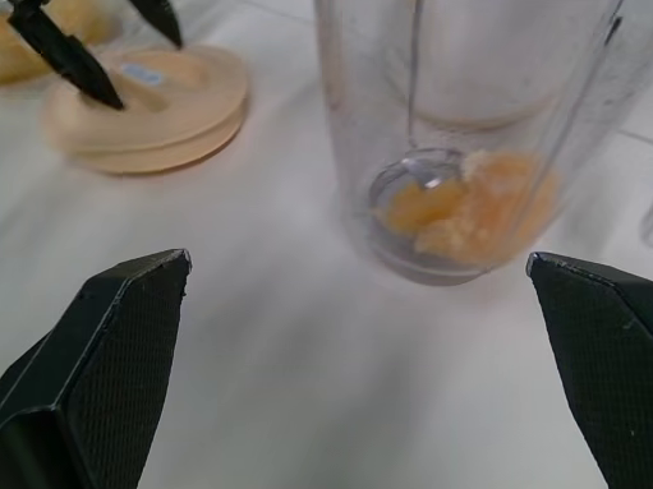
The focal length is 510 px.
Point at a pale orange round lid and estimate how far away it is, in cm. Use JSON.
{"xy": [187, 96], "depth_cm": 32.2}
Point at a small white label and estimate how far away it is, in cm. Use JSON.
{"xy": [132, 70], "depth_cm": 33.3}
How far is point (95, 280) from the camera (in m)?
0.08
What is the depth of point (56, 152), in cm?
32.3
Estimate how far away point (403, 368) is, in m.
0.22
